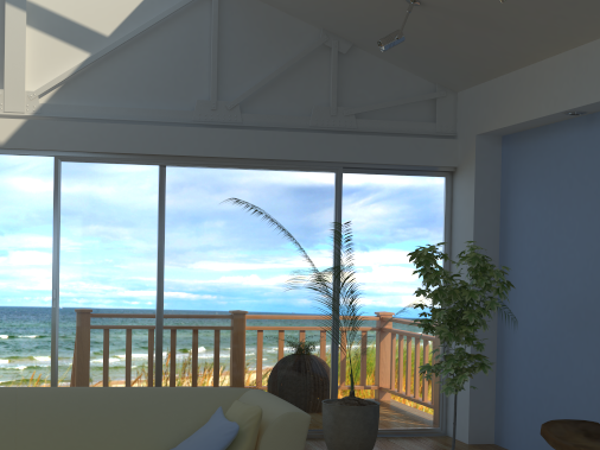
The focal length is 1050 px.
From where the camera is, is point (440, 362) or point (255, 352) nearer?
point (440, 362)

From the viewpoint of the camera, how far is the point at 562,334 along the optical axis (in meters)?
6.68

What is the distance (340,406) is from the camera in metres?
6.67

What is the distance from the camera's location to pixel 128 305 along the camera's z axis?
728cm

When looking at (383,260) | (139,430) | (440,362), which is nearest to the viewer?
(139,430)

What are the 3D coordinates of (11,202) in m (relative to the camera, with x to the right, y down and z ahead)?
(-3.74, -0.29, 13.47)

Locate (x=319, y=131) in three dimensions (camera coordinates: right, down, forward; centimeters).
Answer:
(14, -68, 770)

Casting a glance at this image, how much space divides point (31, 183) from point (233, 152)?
6.81m

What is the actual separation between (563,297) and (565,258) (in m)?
0.25

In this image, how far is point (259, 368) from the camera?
7.50 m

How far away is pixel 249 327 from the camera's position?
7.49 metres

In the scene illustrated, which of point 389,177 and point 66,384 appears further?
point 389,177

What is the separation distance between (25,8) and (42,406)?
336cm

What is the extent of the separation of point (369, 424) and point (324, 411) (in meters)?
0.30

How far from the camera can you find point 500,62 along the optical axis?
6967mm

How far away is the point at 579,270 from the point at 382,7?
2.06 m

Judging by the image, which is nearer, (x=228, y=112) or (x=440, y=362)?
(x=440, y=362)

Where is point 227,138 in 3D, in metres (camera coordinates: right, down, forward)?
(-0.51, -0.61, 7.42)

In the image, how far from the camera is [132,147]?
7.25 meters

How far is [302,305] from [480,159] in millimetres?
1636

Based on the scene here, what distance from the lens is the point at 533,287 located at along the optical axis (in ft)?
23.2

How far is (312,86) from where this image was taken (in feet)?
25.3

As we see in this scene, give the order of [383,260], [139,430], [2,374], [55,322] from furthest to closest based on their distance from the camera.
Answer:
[2,374] → [383,260] → [55,322] → [139,430]
